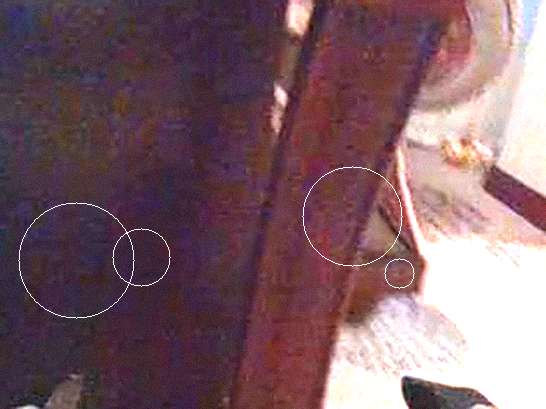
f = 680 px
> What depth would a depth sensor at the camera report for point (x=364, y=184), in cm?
That's 42.8cm.
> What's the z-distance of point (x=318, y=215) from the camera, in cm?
43.6cm, roughly.
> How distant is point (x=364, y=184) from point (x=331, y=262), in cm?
6.2cm or so.
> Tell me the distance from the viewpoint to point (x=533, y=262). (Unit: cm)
Close to 190.0cm.
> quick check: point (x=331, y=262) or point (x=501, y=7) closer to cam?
Point (x=331, y=262) is closer.
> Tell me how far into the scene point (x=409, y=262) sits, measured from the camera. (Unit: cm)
Close to 133.0cm.
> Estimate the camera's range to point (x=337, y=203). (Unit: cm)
Estimated at 43.3cm.
